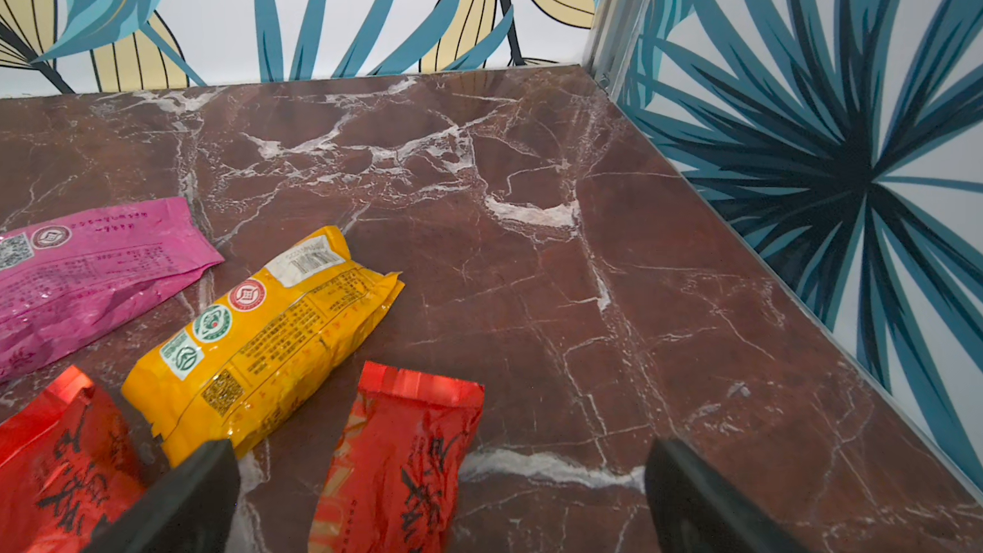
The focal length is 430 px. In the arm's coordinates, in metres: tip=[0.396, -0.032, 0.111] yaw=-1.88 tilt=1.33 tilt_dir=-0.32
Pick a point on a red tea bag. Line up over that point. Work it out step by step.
Red tea bag: at (383, 515)
Going straight down, the gripper lands at: (430, 550)
Gap right in the image ≈ -0.016 m
Gap up in the image ≈ 0.010 m
Image right, in the arm's axes = (cos(yaw), sin(yaw)) = (cos(-1.88), sin(-1.88)) = (-0.304, -0.953)
Image up, in the arm's axes = (-sin(yaw), cos(yaw)) = (0.953, -0.304)
Move = gap right × image right + gap up × image up = -0.016 × (-0.304, -0.953) + 0.010 × (0.953, -0.304) = (0.014, 0.012) m
New position = tip + move = (0.396, -0.032) + (0.014, 0.012) = (0.410, -0.020) m
Length of the move = √(0.014² + 0.012²) = 0.018 m
Lined up already (within 0.02 m)? 0.018 < 0.02, so yes
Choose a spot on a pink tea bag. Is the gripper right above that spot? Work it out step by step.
Pink tea bag: at (53, 282)
Going straight down, the gripper lands at: (430, 550)
Gap right in the image ≈ -0.174 m
Gap up in the image ≈ 0.089 m
Image right, in the arm's axes = (cos(yaw), sin(yaw)) = (cos(-1.88), sin(-1.88)) = (-0.304, -0.953)
Image up, in the arm's axes = (-sin(yaw), cos(yaw)) = (0.953, -0.304)
Move = gap right × image right + gap up × image up = -0.174 × (-0.304, -0.953) + 0.089 × (0.953, -0.304) = (0.138, 0.139) m
New position = tip + move = (0.396, -0.032) + (0.138, 0.139) = (0.534, 0.107) m
Length of the move = √(0.138² + 0.139²) = 0.196 m
Lined up (within 0.02 m)? 0.196 ≥ 0.02, so no
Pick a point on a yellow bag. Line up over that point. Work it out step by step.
Yellow bag: at (221, 384)
Going straight down, the gripper lands at: (430, 550)
Gap right in the image ≈ -0.084 m
Gap up in the image ≈ 0.049 m
Image right, in the arm's axes = (cos(yaw), sin(yaw)) = (cos(-1.88), sin(-1.88)) = (-0.304, -0.953)
Image up, in the arm's axes = (-sin(yaw), cos(yaw)) = (0.953, -0.304)
Move = gap right × image right + gap up × image up = -0.084 × (-0.304, -0.953) + 0.049 × (0.953, -0.304) = (0.072, 0.065) m
New position = tip + move = (0.396, -0.032) + (0.072, 0.065) = (0.468, 0.033) m
Length of the move = √(0.072² + 0.065²) = 0.097 m
Lined up already (within 0.02 m)? 0.097 ≥ 0.02, so no
